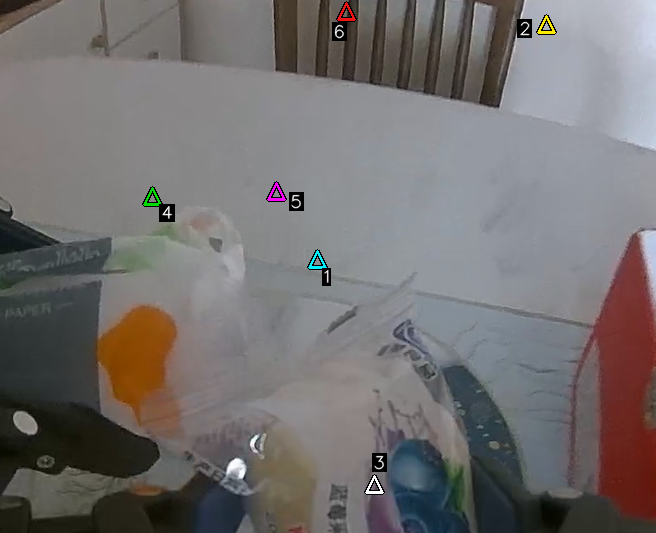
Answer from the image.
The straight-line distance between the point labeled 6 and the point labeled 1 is 77.7 cm.
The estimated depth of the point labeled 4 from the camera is 44.3 cm.
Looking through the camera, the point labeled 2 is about 101.6 cm away.
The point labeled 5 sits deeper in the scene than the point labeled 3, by 34.8 cm.
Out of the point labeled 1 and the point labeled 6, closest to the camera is the point labeled 1.
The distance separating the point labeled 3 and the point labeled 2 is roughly 109.5 cm.
